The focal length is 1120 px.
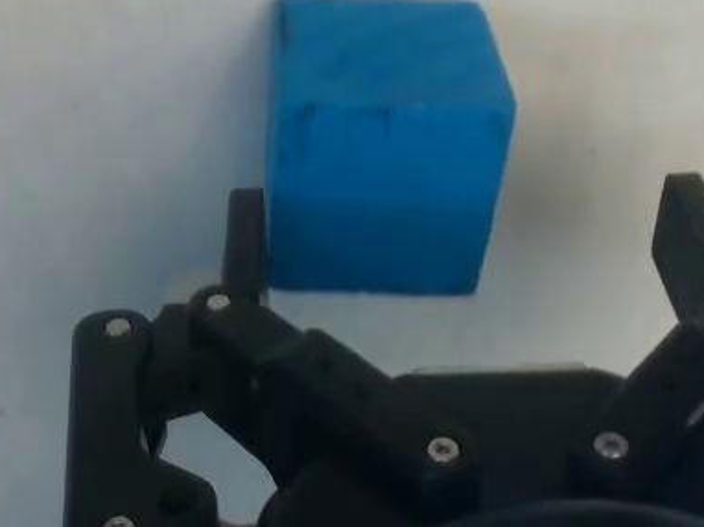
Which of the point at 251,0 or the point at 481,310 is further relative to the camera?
the point at 481,310

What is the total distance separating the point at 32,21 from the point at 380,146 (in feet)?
0.308

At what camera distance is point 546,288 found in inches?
12.75

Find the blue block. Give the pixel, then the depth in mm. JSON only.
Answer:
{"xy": [387, 144], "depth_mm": 235}

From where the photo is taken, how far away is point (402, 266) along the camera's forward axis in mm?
255

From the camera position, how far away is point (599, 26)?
27.6 centimetres

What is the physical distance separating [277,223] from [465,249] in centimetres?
4.3

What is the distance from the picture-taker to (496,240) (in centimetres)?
31.3

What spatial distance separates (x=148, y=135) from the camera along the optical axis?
28.8 centimetres

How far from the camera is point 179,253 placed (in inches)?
12.24

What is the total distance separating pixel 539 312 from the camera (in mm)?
329

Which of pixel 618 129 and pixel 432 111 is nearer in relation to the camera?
pixel 432 111

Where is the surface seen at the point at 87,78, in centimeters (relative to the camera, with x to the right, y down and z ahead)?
(-6.5, -4.5, 27.8)

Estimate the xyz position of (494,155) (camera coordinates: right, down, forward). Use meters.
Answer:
(0.030, -0.022, 0.238)

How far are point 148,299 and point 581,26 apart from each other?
0.453ft

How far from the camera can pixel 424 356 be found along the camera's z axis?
1.109 feet

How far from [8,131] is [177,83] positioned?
4.6cm

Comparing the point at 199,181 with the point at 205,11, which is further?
the point at 199,181
